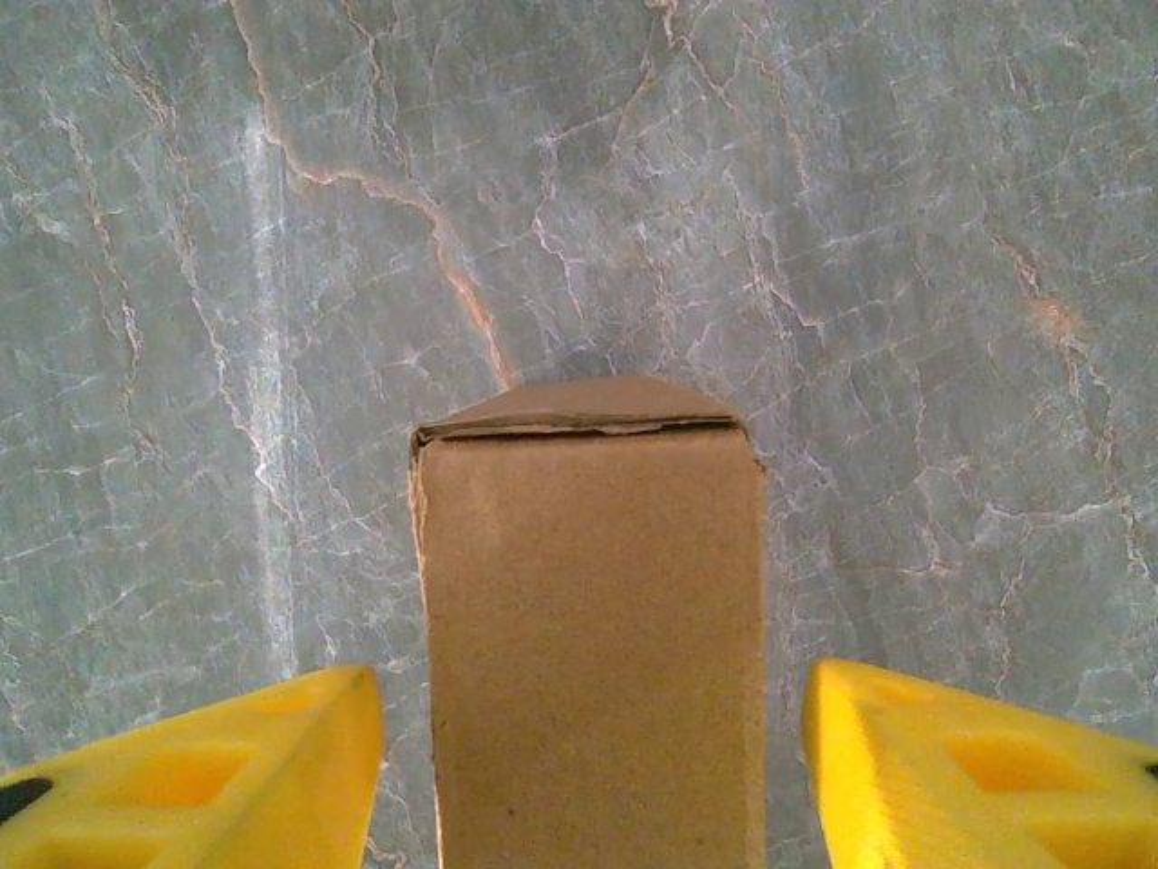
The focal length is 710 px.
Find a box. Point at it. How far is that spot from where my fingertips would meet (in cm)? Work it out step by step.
Where the fingertips would meet: at (589, 694), depth ≈ 9.3 cm
Box: at (588, 511), depth ≈ 8.1 cm
Forward = object depth - fingertip depth = 8.1 - 9.3 = -1.2 cm
Right of the fingertips ≈ 0.0 cm
Down from the fingertips ≈ -2.6 cm
Total distance = √(forward² + right² + down²) = √((-1.2)² + 0.0² + (-2.6)²) = 2.9 cm
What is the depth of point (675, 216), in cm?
21.7
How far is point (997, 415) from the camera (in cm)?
22.0
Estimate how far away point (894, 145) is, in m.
0.213
